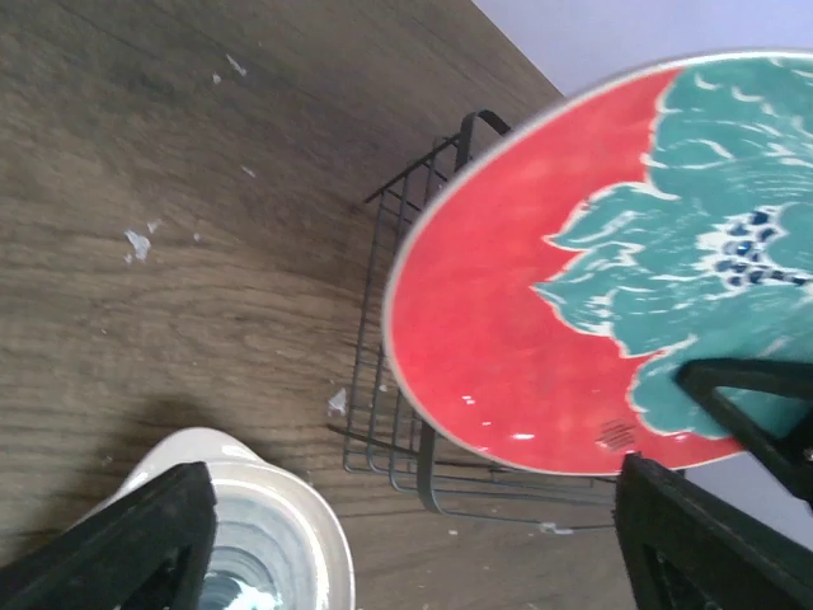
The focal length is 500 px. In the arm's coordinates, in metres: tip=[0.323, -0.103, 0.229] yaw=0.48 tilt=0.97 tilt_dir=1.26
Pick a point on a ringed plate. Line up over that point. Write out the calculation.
Ringed plate: at (273, 540)
Going straight down, the gripper lands at: (101, 439)
Offset right in the image ≈ 0.094 m
Offset up in the image ≈ -0.064 m
Image right, in the arm's axes = (cos(yaw), sin(yaw)) = (cos(0.48), sin(0.48)) = (0.887, 0.462)
Image up, in the arm's axes = (-sin(yaw), cos(yaw)) = (-0.462, 0.887)
Move = offset right × image right + offset up × image up = 0.094 × (0.887, 0.462) + (-0.064) × (-0.462, 0.887) = (0.113, -0.013) m
Goal = tip + move = (0.323, -0.103) + (0.113, -0.013) = (0.436, -0.116) m
Length of the move = √(0.113² + (-0.013)²) = 0.114 m
Lined up already (within 0.02 m)? 0.114 ≥ 0.02, so no
